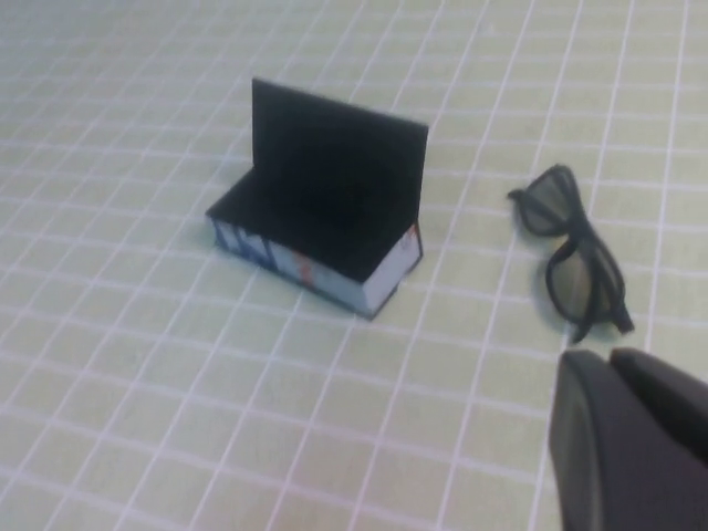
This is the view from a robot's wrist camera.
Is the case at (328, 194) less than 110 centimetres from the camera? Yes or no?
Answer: yes
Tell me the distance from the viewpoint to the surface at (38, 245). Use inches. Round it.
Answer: 25 inches
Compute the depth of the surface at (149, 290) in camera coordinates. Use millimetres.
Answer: 550 millimetres
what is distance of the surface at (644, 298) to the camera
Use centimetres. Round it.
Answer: 43 centimetres
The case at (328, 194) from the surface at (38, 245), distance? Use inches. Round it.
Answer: 12 inches
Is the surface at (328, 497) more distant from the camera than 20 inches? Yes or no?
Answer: no
